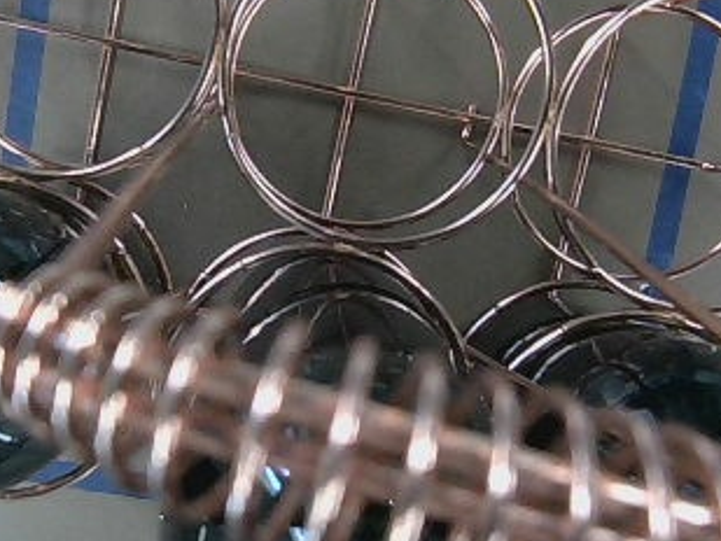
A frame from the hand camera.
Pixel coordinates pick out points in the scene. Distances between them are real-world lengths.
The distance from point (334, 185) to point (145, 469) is 0.31 m.
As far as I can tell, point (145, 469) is 0.08 m from the camera.
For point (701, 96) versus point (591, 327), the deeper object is point (701, 96).
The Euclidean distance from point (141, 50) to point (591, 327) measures 0.19 m.
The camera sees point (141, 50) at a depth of 0.38 m.
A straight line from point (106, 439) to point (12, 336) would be 0.01 m long.
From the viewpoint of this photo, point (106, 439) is 0.08 m away.
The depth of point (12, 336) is 0.08 m.
